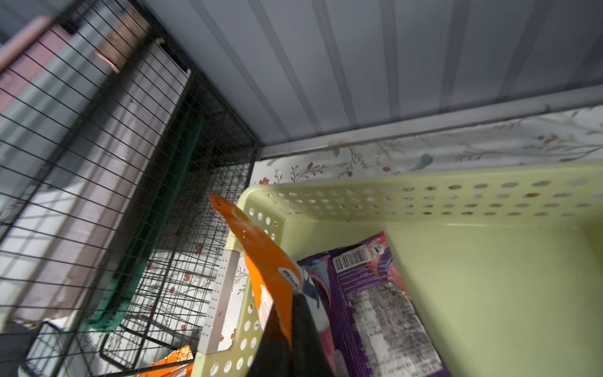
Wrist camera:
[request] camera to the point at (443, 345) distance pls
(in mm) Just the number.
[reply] 169
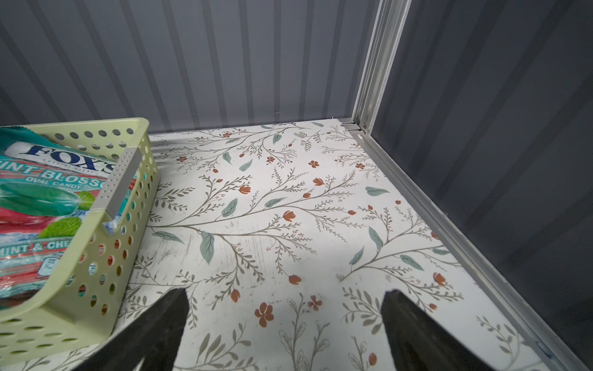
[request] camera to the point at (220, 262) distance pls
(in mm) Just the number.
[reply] 216
